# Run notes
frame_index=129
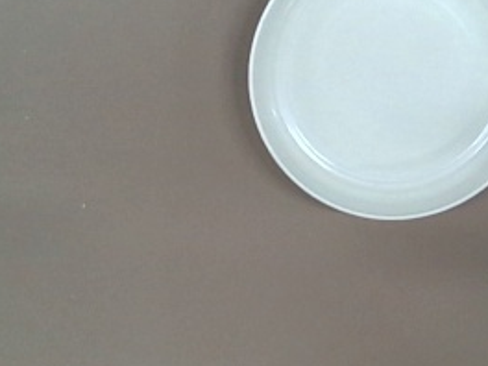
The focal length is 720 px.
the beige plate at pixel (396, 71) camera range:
485 millimetres
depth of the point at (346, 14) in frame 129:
477 millimetres
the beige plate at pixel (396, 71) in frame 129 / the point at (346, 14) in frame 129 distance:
52 millimetres
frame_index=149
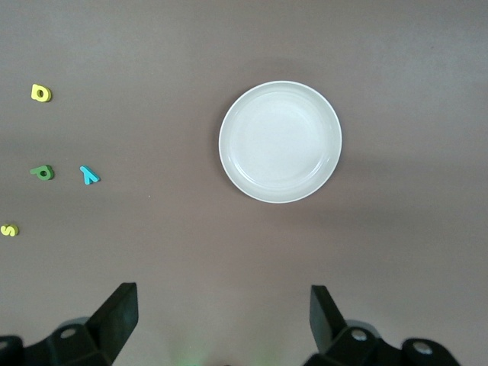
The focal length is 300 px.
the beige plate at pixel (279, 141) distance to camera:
490 millimetres
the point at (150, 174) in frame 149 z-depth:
510 millimetres
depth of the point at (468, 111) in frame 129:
488 millimetres
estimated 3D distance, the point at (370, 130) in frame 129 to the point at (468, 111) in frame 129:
70 millimetres
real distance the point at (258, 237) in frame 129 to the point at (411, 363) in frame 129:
159 millimetres
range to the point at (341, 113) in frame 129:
498 millimetres
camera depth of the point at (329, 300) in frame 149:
127 millimetres
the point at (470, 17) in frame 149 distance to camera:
443 millimetres
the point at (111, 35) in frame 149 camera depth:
445 millimetres
